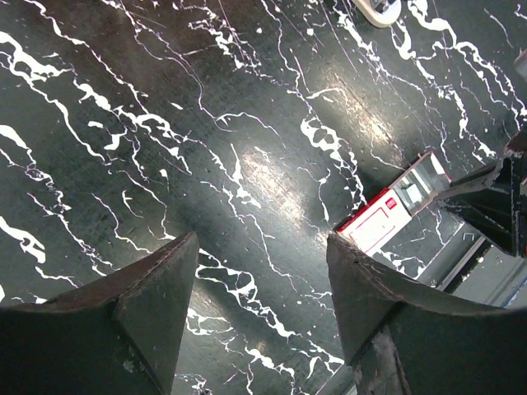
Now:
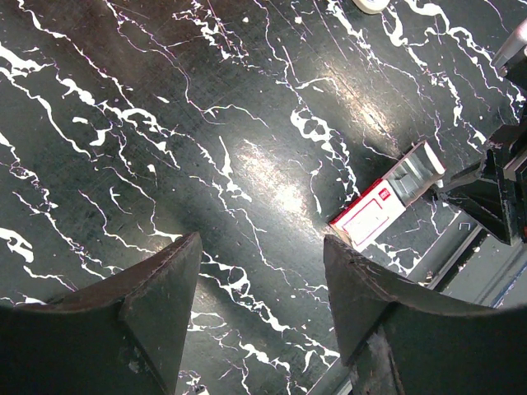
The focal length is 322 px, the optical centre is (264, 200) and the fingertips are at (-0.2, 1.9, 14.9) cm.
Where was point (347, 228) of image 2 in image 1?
[353, 236]
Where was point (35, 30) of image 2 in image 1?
[56, 36]
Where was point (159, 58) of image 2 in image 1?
[174, 66]
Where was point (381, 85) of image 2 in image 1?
[389, 97]
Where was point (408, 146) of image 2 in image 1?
[414, 156]
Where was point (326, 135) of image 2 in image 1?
[335, 144]
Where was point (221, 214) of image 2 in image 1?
[230, 219]
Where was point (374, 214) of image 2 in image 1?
[380, 222]
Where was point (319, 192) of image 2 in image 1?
[327, 200]
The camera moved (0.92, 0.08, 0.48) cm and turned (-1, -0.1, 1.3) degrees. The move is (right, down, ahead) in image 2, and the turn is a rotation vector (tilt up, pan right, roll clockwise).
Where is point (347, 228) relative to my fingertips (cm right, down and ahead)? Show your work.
In image 1: (353, 236)
Lens distortion: small
With the camera's turn undone = (353, 236) rotated by (1, 0.1, -1.3) degrees = (354, 228)
Parallax in x = 354 − 347 = 7 px, too small to triangulate
Depth ≈ 30.5 cm
Right of the camera = (x − centre x) × depth ÷ focal length = (347 − 264) × 30.5 ÷ 322 = 7.9 cm
Down from the camera = (y − centre y) × depth ÷ focal length = (228 − 200) × 30.5 ÷ 322 = 2.7 cm
From the fingertips = (right, down, depth) − fingertips = (7.9, 2.7, 30.5) − (-0.2, 1.9, 14.9) = (8.1, 0.8, 15.6) cm
Between the fingers? no
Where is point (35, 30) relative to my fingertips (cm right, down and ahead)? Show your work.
In image 1: (56, 36)
Lens distortion: small
With the camera's turn undone = (56, 36) rotated by (1, 0.1, -1.3) degrees = (51, 34)
Parallax in x = 51 − 35 = 16 px
Pixels from centre = 51 − 264 = -213 px
Depth = (focal length × move right − pixels from centre × move ahead) ÷ parallax = (322 × 0.92 − (-213) × 0.48) ÷ 16 = (296.24 − (-102.24)) ÷ 16 = 398.48 ÷ 16 = 24.9 cm
Right of the camera ≈ -17.9 cm
Down from the camera ≈ -13.4 cm
From the fingertips = (right, down, depth) − fingertips = (-17.9, -13.4, 24.9) − (-0.2, 1.9, 14.9) = (-17.7, -15.3, 10.0) cm
Between the fingers? no
